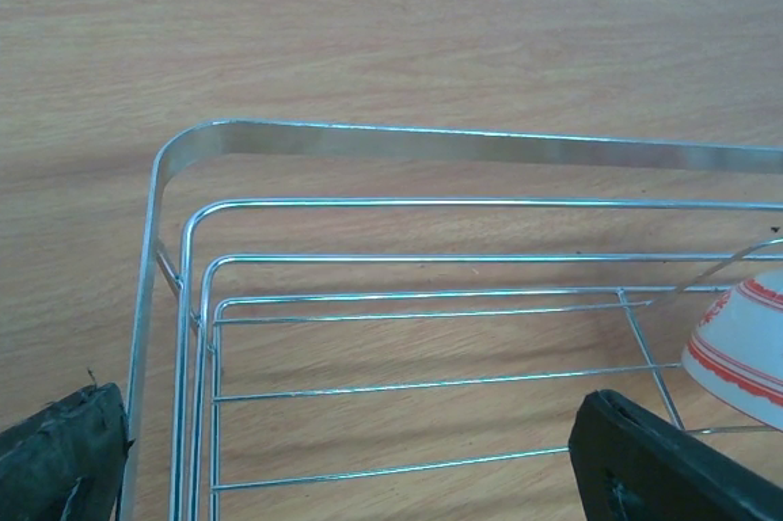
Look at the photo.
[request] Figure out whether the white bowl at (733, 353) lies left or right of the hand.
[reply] Right
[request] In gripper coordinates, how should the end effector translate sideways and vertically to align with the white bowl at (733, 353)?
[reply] Right 14.6 centimeters, down 5.8 centimeters
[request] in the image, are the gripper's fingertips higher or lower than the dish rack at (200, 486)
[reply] Higher
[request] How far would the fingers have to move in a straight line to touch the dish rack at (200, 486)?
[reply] 13.5 centimeters
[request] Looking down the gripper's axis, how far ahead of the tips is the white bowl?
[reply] 9.1 centimeters
